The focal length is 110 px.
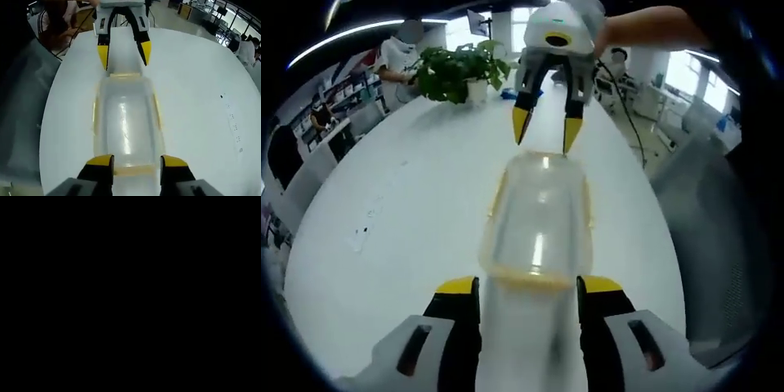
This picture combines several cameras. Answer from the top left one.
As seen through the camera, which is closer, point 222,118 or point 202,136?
point 202,136

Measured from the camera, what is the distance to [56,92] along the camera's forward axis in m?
0.28

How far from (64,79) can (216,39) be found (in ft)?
13.09

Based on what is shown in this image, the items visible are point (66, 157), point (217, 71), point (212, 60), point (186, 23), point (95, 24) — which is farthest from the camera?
point (186, 23)

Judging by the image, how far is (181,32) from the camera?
55.0 cm

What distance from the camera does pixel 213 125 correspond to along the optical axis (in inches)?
9.31

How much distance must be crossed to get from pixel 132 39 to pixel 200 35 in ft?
9.66

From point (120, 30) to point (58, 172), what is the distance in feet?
2.08

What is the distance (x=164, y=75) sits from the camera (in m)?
0.33

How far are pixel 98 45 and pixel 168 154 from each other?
0.856 ft

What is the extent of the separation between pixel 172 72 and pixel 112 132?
266 millimetres

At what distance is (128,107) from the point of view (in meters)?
0.26

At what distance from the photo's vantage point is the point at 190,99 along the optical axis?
281mm

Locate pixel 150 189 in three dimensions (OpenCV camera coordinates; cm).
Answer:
(3.9, 18.8, 16.3)

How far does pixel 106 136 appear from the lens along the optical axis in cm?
22.5

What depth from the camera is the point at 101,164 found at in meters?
0.08

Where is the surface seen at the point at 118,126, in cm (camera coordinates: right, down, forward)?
(-2.8, 6.4, 23.8)

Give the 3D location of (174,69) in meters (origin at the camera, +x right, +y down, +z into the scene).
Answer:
(0.151, -0.100, 0.344)

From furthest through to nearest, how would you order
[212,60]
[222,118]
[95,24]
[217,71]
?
[212,60] > [217,71] > [222,118] > [95,24]

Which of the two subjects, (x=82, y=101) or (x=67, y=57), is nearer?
(x=82, y=101)

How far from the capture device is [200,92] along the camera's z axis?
0.973 ft

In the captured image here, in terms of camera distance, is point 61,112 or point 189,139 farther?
point 61,112

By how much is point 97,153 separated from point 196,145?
0.23m
